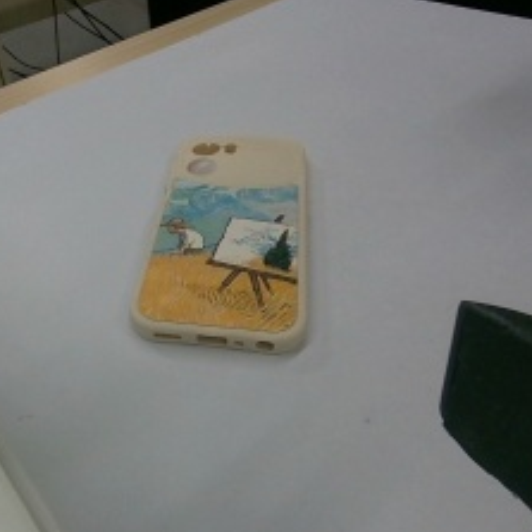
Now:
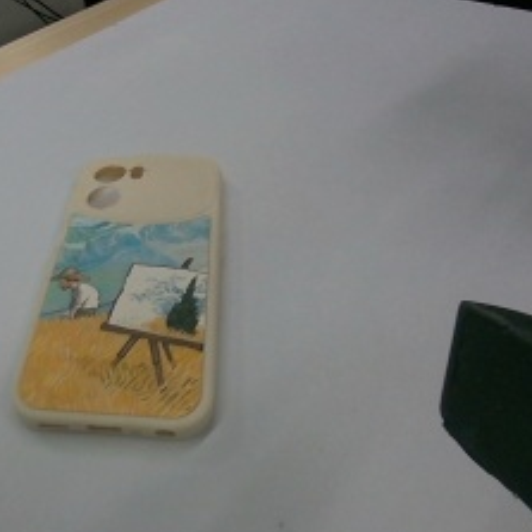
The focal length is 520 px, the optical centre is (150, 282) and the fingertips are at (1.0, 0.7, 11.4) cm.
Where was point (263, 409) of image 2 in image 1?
[349, 335]
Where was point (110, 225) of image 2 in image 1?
[209, 188]
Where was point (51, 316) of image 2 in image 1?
[162, 252]
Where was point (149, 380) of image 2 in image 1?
[251, 303]
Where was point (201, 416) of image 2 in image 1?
[297, 333]
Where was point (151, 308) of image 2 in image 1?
[250, 251]
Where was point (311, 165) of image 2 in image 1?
[386, 151]
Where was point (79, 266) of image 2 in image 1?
[185, 216]
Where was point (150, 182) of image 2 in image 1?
[242, 157]
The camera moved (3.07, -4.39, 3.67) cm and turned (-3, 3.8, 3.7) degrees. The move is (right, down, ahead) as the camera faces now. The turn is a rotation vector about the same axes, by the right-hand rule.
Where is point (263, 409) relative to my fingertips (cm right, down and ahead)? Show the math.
Match in image 1: (349, 335)
Lens distortion: small
With the camera's turn undone = (349, 335) rotated by (3, -3.8, -3.7) degrees = (312, 295)
Shift in y = 295 - 409 = -114 px
Pixels from centre = 295 - 282 = 13 px
Depth = (focal length * move down - pixels from centre * move ahead) / shift = (520 * (-4.39) - 13 * 3.67) / (-114) = (-2282.8 - 47.71) / (-114) = -2330.51 / (-114) = 20.4 cm
Right of the camera = (x - centre x) * depth / focal length = (263 - 150) * 20.4 / 520 = 4.4 cm
Down from the camera = (y - centre y) * depth / focal length = (409 - 282) * 20.4 / 520 = 5.0 cm
Offset = (right, down, depth) - fingertips = (4.4, 5.0, 20.4) - (1.0, 0.7, 11.4) = (3.4, 4.3, 9.0) cm
If I closed now, would that point be between the fingertips? no
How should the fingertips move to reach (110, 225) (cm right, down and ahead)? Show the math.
Match in image 1: (209, 188)
Lens distortion: small
With the camera's turn undone = (209, 188) rotated by (3, -3.8, -3.7) degrees = (168, 158)
Shift in y = 158 - 225 = -67 px
Pixels from centre = 158 - 282 = -124 px
Depth = (focal length * move down - pixels from centre * move ahead) / shift = (520 * (-4.39) - (-124) * 3.67) / (-67) = (-2282.8 - (-455.08)) / (-67) = -1827.72 / (-67) = 27.3 cm
Right of the camera = (x - centre x) * depth / focal length = (110 - 150) * 27.3 / 520 = -2.1 cm
Down from the camera = (y - centre y) * depth / focal length = (225 - 282) * 27.3 / 520 = -3.0 cm
Offset = (right, down, depth) - fingertips = (-2.1, -3.0, 27.3) - (1.0, 0.7, 11.4) = (-3.1, -3.7, 15.9) cm
If I closed now, would that point be between the fingertips? no
